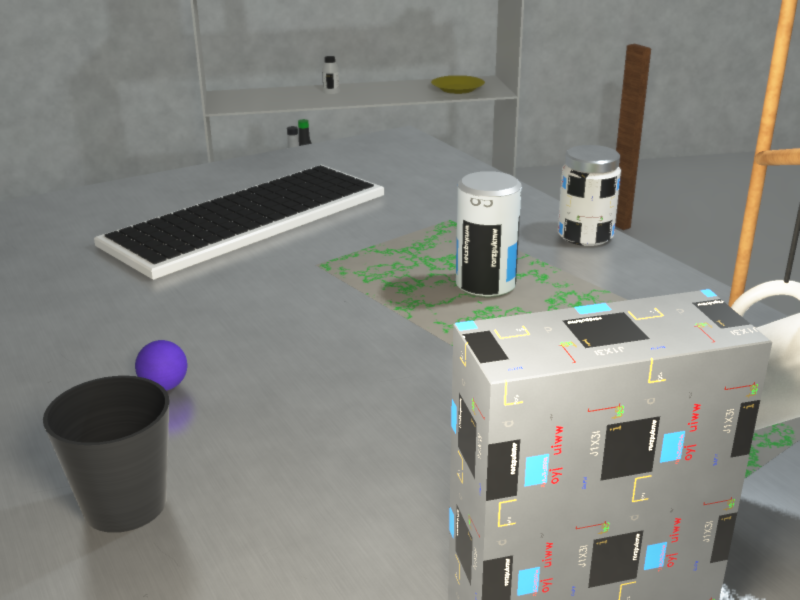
Query: Distance from camera: which is greater, the cup at pixel (117, 467) or the jar at pixel (589, 195)?
Result: The jar.
Query: Quick one: depth of the keyboard at pixel (235, 220)?
Result: Roughly 1150 mm.
Query: What's farther from the viewpoint: the ball at pixel (162, 363) or pixel (733, 478)?
Result: The ball at pixel (162, 363).
Query: In three-dimensional space, how far apart are the cup at pixel (117, 467) and the ball at pixel (162, 363)?
Result: Roughly 186 mm.
Query: Would pixel (545, 259) be farther from the viewpoint than pixel (136, 403)?
Result: Yes.
Query: depth from camera for pixel (546, 558)
Result: Roughly 524 mm.
Query: pixel (785, 324) further from lens than pixel (603, 576)
Result: Yes.
Query: Next, the distance between pixel (545, 259) and pixel (603, 576).
Result: Roughly 581 mm.
